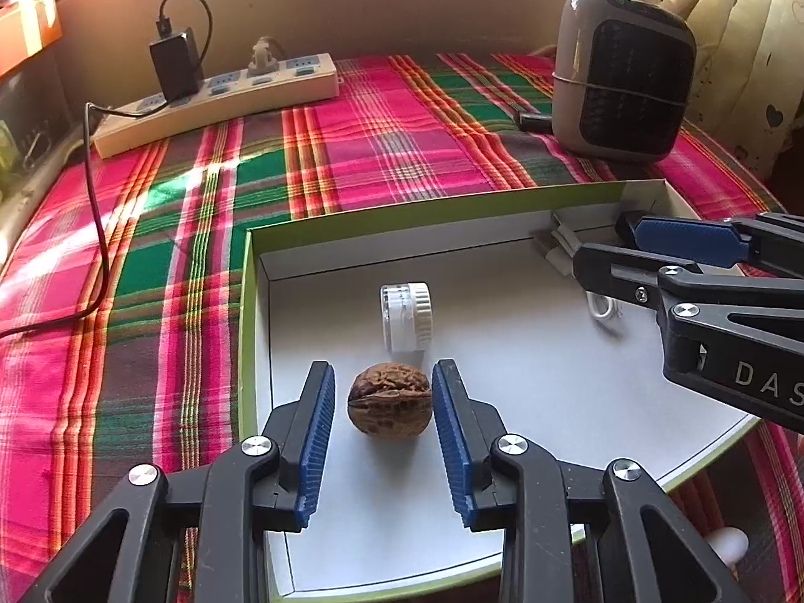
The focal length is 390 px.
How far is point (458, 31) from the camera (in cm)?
44.2
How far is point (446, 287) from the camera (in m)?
0.181
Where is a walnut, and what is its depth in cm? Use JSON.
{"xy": [389, 402], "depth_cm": 12.2}
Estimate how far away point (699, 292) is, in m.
0.078
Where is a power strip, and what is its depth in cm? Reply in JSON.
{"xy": [306, 78], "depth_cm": 31.4}
